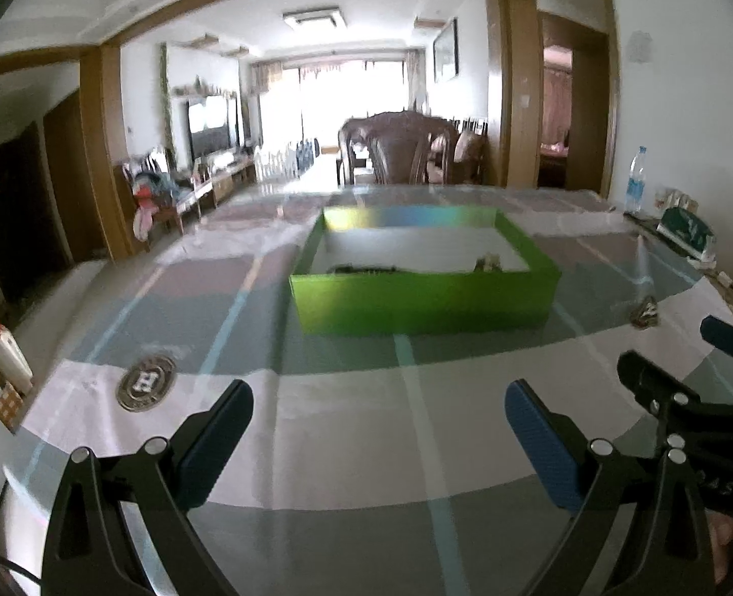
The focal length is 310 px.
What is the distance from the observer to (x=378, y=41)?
417.4cm

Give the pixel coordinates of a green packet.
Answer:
[687,230]

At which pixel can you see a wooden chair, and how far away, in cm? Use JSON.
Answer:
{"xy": [403, 149], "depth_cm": 107.9}

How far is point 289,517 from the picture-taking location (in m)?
0.167

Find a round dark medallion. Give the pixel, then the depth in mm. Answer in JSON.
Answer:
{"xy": [145, 382], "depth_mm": 266}

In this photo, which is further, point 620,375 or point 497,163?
point 497,163

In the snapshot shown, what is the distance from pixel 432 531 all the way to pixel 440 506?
0.020 meters

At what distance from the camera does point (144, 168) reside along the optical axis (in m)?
2.507

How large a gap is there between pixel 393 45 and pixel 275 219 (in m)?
5.714

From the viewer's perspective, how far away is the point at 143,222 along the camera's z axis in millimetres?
2415

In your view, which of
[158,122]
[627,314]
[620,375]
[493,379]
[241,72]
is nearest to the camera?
[620,375]

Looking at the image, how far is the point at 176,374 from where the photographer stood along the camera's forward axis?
10.94 inches

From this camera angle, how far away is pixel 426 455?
20.6 cm

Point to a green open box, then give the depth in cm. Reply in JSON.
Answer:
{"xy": [423, 301], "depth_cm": 29.6}

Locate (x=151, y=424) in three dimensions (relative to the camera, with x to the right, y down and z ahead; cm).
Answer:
(-20.3, 11.9, 22.2)

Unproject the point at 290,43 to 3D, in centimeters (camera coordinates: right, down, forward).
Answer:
(-137.1, -439.8, 394.7)

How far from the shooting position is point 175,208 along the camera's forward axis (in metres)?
2.518

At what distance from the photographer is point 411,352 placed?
0.301m

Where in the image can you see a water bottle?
[637, 180]

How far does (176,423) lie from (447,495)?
23.5 cm

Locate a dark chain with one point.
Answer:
(363, 269)

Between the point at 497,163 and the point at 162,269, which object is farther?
the point at 497,163

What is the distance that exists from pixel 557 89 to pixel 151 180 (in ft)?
21.411
